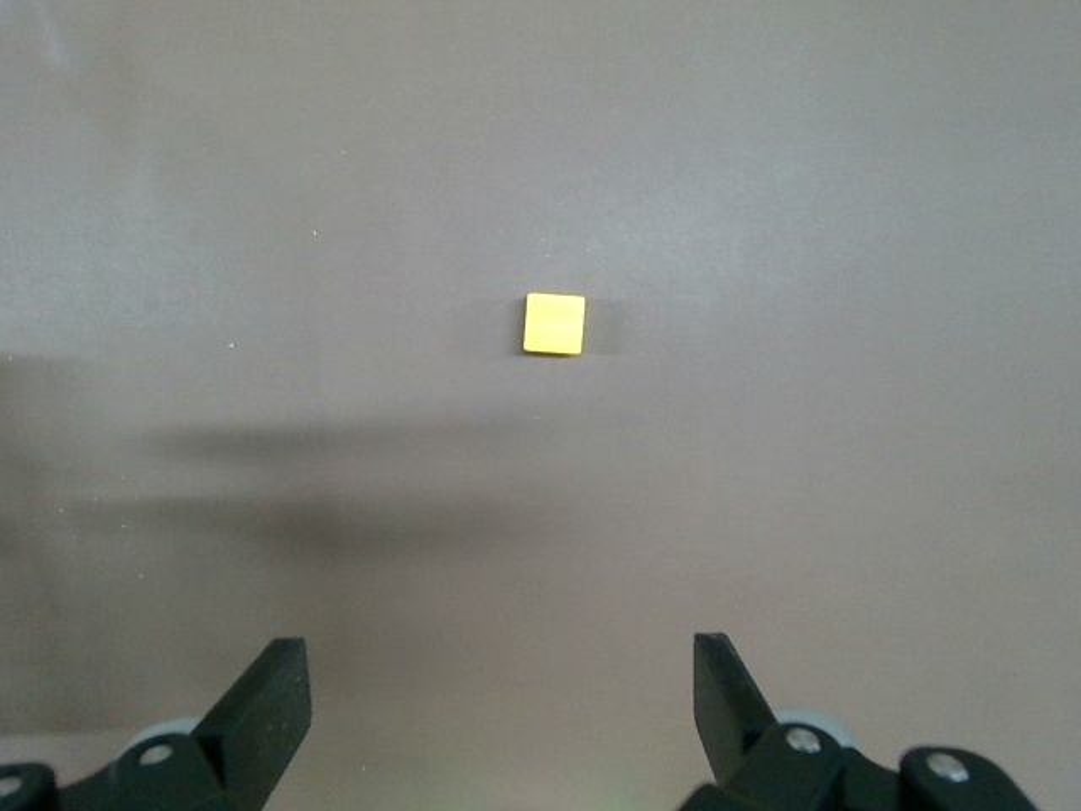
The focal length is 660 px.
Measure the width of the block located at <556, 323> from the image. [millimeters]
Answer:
About 53 mm across.
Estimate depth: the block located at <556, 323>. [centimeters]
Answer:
About 56.6 cm from the camera.
